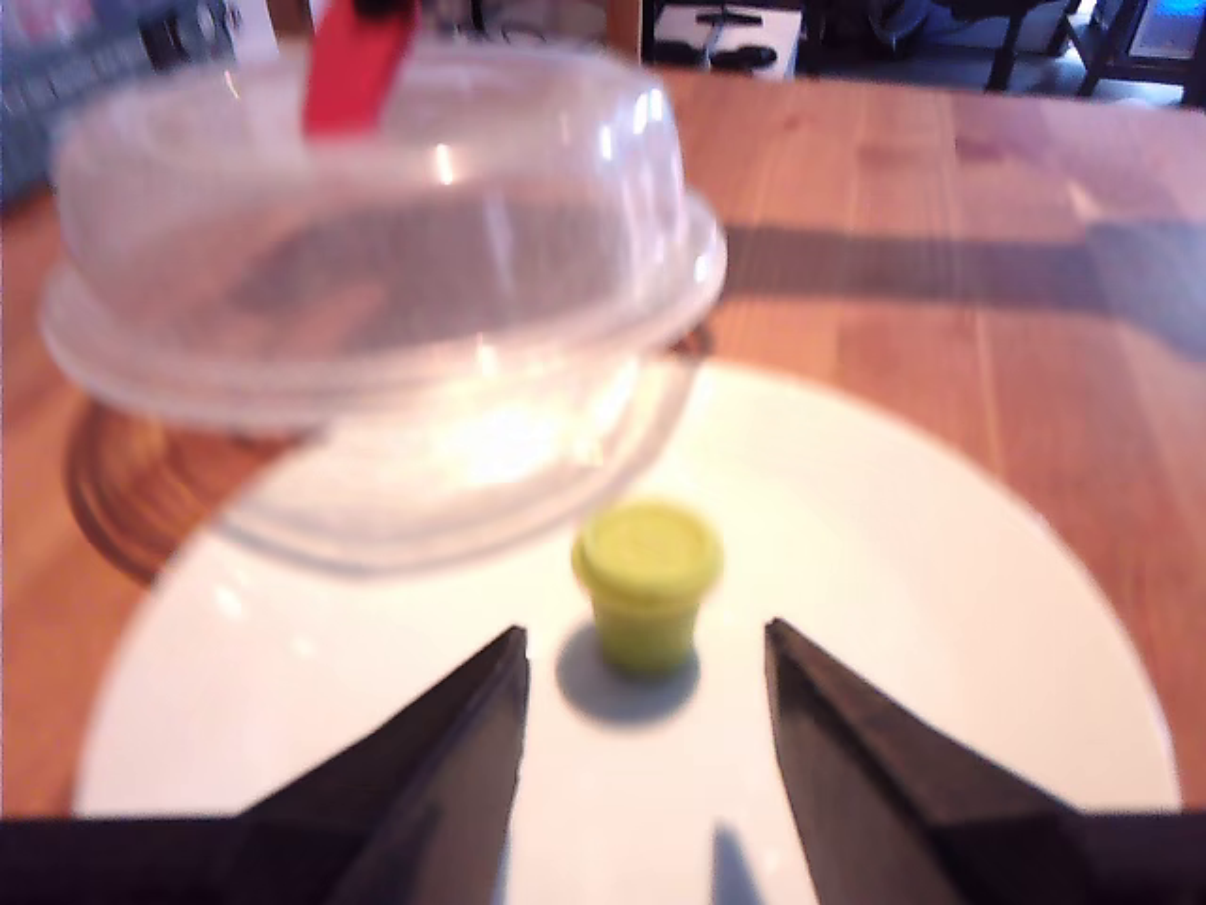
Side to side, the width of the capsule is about 0.026m.
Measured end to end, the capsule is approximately 0.038m.
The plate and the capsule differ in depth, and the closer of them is the capsule.
